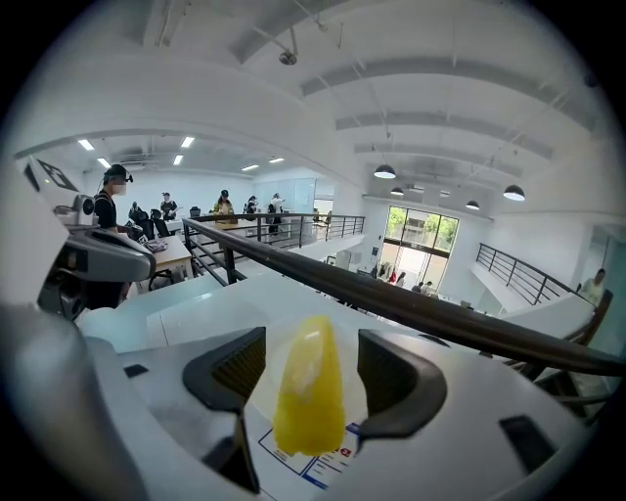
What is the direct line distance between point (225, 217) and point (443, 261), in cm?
Approx. 785 cm.
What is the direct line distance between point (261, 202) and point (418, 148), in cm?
Approx. 610 cm.
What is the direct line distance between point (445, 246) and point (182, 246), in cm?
Approx. 810 cm.
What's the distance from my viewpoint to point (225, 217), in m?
Approx. 2.20 m.
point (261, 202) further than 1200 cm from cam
No.
